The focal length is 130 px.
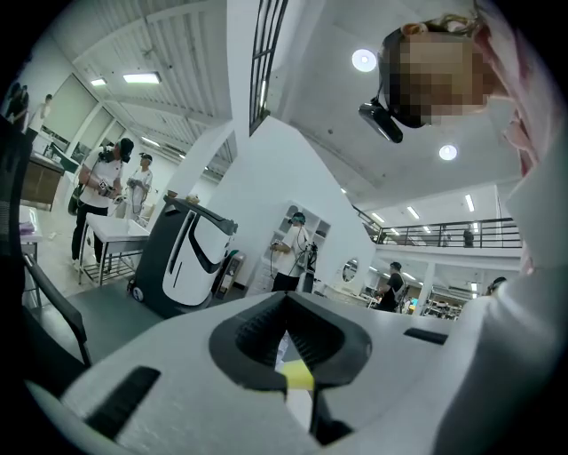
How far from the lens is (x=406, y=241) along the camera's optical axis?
4.034m

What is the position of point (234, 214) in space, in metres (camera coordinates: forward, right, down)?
(2.273, -0.858, -0.199)

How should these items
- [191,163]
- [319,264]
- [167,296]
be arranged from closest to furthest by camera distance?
[167,296]
[191,163]
[319,264]

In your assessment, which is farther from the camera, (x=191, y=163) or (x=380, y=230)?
(x=380, y=230)

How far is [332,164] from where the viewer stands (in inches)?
237.11

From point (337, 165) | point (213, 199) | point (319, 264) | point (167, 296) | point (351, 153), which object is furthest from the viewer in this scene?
point (337, 165)

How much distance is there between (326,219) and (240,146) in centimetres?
221.6

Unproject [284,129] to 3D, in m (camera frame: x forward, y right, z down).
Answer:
(2.628, 0.022, -2.175)

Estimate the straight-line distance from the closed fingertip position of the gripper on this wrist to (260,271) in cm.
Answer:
182.1

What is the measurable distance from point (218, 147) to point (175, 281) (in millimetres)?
1707

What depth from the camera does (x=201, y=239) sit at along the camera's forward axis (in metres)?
0.964

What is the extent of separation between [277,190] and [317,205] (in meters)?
0.847

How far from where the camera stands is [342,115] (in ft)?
11.683

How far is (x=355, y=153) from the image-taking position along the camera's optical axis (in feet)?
15.724

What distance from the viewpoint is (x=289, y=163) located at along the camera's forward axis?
8.424ft

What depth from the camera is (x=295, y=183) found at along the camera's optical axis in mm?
2543

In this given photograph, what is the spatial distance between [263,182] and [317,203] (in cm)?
113.8

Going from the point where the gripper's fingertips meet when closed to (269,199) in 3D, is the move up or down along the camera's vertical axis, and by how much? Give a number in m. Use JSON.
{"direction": "up", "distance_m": 0.536}

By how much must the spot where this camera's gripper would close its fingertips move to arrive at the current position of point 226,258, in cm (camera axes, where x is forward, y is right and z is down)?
(180.7, -87.1, 43.8)

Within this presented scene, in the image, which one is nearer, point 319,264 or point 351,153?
point 319,264

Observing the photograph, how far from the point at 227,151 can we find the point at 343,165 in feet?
17.132

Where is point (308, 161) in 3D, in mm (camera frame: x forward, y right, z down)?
(2678, 534, -1386)

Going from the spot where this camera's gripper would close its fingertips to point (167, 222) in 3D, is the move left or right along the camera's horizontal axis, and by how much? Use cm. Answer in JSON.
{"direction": "left", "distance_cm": 95.6}

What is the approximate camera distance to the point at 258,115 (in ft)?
8.355

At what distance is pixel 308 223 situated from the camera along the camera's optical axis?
244.5 centimetres

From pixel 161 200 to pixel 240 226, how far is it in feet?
4.200
